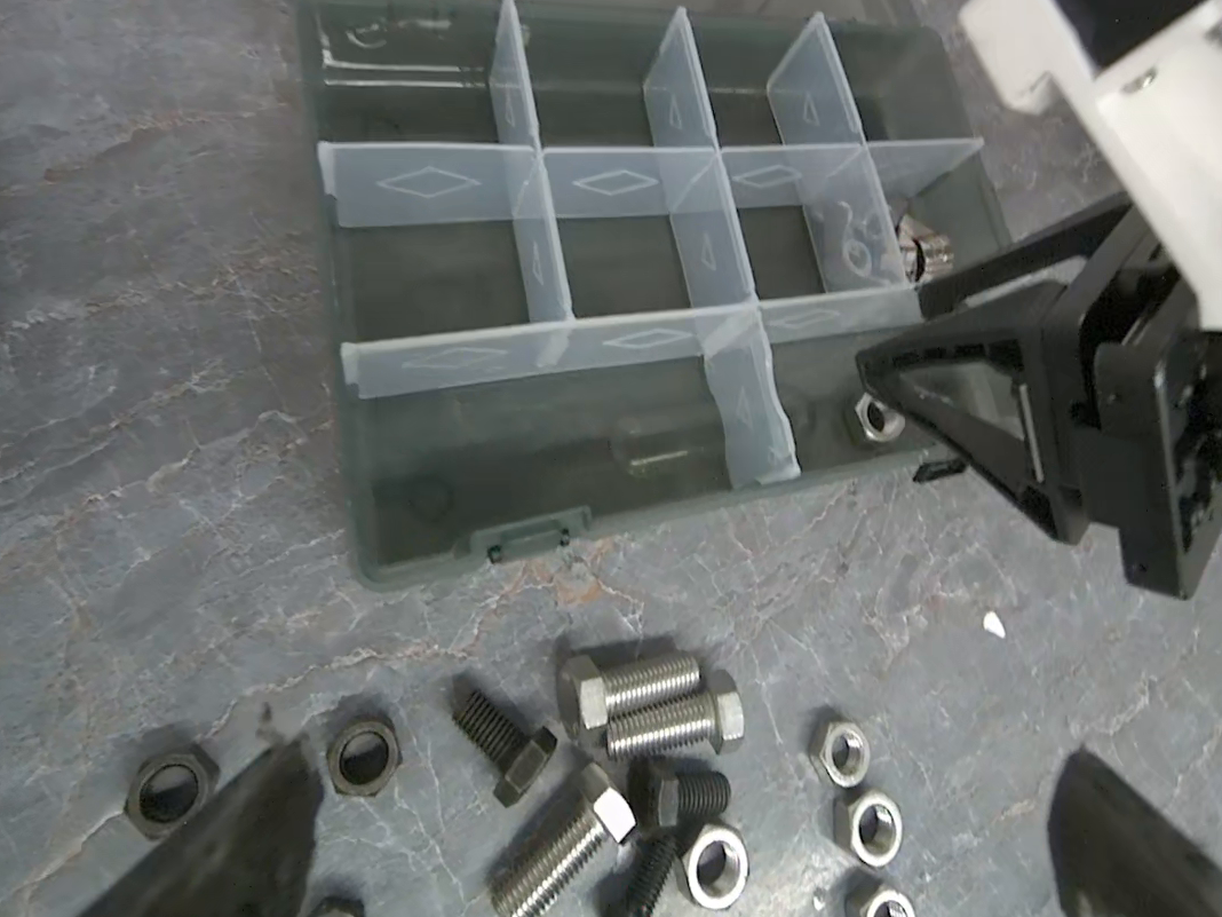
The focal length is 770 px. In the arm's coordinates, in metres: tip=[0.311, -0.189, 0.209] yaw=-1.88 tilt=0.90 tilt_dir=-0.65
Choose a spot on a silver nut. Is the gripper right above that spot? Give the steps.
Silver nut: pixel (867, 819)
Where the gripper would land: (460, 705)
Offset right in the picture: about 0.163 m
Offset up in the picture: about -0.043 m
Picture right, in the arm's axes = (cos(yaw), sin(yaw)) = (cos(-1.88), sin(-1.88)) = (-0.304, -0.953)
Picture up, in the arm's axes = (-sin(yaw), cos(yaw)) = (0.953, -0.304)
Move = offset right * picture right + offset up * picture up = 0.163 * (-0.304, -0.953) + (-0.043) * (0.953, -0.304) = (-0.091, -0.142) m
Goal = tip + move = (0.311, -0.189) + (-0.091, -0.142) = (0.220, -0.331) m
Length of the move = sqrt((-0.091)^2 + (-0.142)^2) = 0.169 m
Lined up (within 0.02 m)? 0.169 >= 0.02, so no
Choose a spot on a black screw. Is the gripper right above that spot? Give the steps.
Black screw: pixel (516, 751)
Where the gripper would land: (460, 705)
Offset right in the picture: about 0.018 m
Offset up in the picture: about -0.014 m
Picture right, in the arm's axes = (cos(yaw), sin(yaw)) = (cos(-1.88), sin(-1.88)) = (-0.304, -0.953)
Picture up, in the arm's axes = (-sin(yaw), cos(yaw)) = (0.953, -0.304)
Move = offset right * picture right + offset up * picture up = 0.018 * (-0.304, -0.953) + (-0.014) * (0.953, -0.304) = (-0.019, -0.013) m
Goal = tip + move = (0.311, -0.189) + (-0.019, -0.013) = (0.292, -0.202) m
Length of the move = sqrt((-0.019)^2 + (-0.013)^2) = 0.023 m
Lined up (within 0.02 m)? 0.023 >= 0.02, so no
